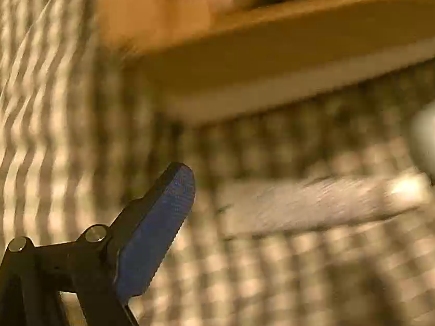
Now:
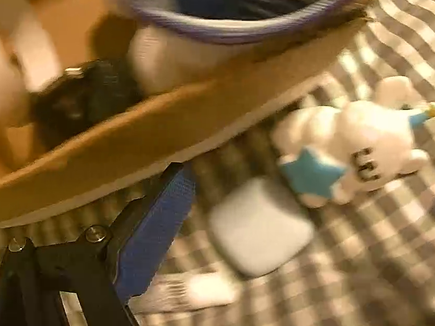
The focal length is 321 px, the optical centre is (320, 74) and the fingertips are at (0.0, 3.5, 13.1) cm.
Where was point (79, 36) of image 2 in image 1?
out of view
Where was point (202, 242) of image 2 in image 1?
[400, 148]
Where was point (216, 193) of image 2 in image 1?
[414, 104]
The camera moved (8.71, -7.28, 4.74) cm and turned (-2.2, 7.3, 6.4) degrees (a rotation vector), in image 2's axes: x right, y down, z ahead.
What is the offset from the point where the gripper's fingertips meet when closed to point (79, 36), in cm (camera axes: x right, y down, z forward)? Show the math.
In image 1: out of view, so can't triangulate
Depth by eye ≈ 17.4 cm
Right of the camera ≈ -16.7 cm
Down from the camera ≈ -2.7 cm
Offset = (right, down, depth) - fingertips = (-16.7, -2.7, 17.4) - (0.0, 3.5, 13.1) = (-16.7, -6.2, 4.3) cm
Between the fingers? no
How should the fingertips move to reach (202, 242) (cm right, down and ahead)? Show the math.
In image 1: (400, 148)
Lens distortion: too large to triangulate
Depth by eye ≈ 14.1 cm
Right of the camera ≈ -6.1 cm
Down from the camera ≈ 8.7 cm
Offset = (right, down, depth) - fingertips = (-6.1, 8.7, 14.1) - (0.0, 3.5, 13.1) = (-6.1, 5.2, 1.0) cm
Between the fingers? no
